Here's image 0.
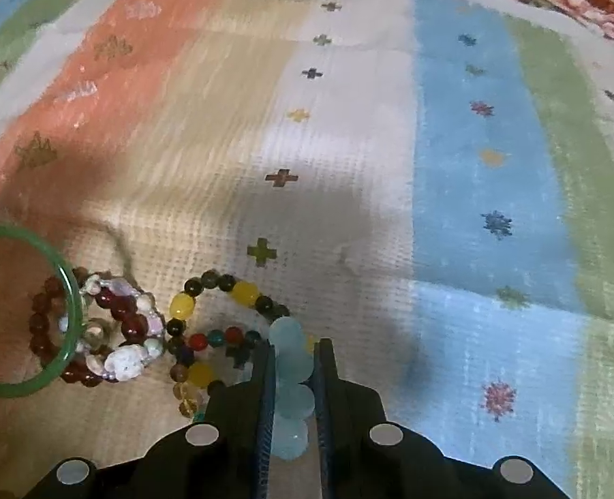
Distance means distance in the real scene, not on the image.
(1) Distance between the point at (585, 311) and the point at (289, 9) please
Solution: Going straight from the point at (585, 311) to the point at (289, 9) covers 364 mm.
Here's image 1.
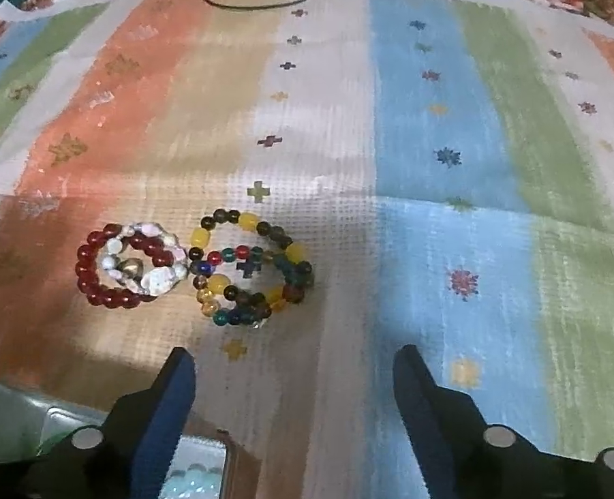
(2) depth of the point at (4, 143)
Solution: The point at (4, 143) sits 344 mm from the camera.
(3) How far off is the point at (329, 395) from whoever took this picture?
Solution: The range from the camera to the point at (329, 395) is 218 mm.
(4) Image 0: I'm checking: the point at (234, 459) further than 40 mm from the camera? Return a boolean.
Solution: True
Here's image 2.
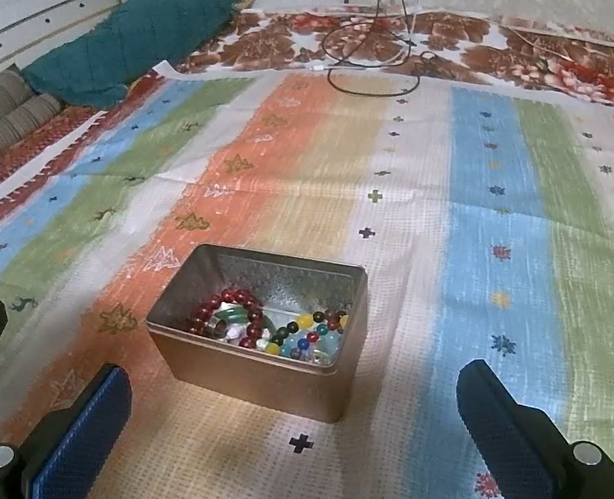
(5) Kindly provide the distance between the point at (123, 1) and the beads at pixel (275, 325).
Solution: Going straight from the point at (123, 1) to the beads at pixel (275, 325) covers 1333 mm.
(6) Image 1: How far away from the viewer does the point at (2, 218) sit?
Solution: Along the camera's viewing axis, the point at (2, 218) is 289 mm out.
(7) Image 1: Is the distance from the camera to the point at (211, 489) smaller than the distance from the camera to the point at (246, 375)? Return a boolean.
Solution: True
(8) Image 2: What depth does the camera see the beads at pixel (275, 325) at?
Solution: In camera coordinates, the beads at pixel (275, 325) have a depth of 343 mm.
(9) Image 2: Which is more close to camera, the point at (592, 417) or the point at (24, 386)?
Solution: Between the point at (24, 386) and the point at (592, 417), the nearer to the camera turns out to be the point at (592, 417).
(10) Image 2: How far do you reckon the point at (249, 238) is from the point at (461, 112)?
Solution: The distance separating the point at (249, 238) and the point at (461, 112) is roughly 422 mm.
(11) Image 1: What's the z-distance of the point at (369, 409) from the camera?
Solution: The camera sees the point at (369, 409) at a depth of 213 mm.
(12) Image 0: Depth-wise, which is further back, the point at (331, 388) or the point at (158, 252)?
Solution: Of the pair the point at (331, 388) and the point at (158, 252), the one farther out is the point at (158, 252).
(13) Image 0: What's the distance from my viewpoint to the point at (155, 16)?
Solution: The point at (155, 16) lies at roughly 353 mm from the camera.
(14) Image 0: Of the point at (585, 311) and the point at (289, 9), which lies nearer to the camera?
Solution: Out of the point at (585, 311) and the point at (289, 9), closest to the camera is the point at (585, 311).
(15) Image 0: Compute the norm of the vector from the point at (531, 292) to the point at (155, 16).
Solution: The actual distance between the point at (531, 292) and the point at (155, 16) is close to 405 mm.
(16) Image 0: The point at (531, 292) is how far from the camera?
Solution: Relative to the camera, the point at (531, 292) sits at a depth of 225 mm.
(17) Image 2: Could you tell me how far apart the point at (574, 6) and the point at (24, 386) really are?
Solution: Straight-line distance, the point at (574, 6) to the point at (24, 386): 1283 mm.
